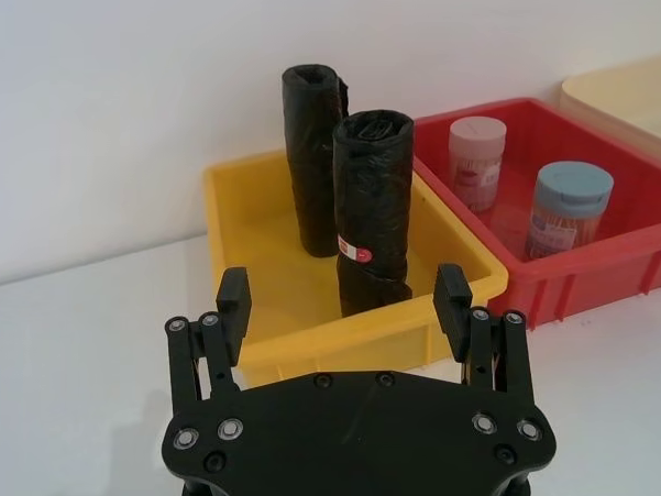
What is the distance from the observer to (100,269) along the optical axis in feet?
1.336

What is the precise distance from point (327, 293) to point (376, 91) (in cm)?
20.0

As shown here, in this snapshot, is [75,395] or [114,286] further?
[114,286]

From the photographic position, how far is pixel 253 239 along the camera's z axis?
42.6 centimetres

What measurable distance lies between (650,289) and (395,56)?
0.959 feet

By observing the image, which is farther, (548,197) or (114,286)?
(114,286)

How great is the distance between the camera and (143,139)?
35.8 centimetres

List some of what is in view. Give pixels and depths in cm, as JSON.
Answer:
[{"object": "garbage bag", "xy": [372, 194], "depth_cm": 23.0}]

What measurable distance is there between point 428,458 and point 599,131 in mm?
404

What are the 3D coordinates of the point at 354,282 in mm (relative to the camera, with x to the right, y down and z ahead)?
(15, 22, 278)

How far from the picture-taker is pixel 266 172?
41.1cm

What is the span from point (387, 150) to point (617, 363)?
0.757 feet

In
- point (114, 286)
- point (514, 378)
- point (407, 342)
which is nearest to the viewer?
point (514, 378)

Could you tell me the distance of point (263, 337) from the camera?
1.107 feet

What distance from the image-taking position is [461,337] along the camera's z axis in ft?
0.491

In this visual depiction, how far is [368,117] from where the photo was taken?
24.2cm

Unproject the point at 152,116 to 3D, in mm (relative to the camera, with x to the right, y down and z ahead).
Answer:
(-146, -108, 351)

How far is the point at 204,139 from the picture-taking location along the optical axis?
14.92 inches
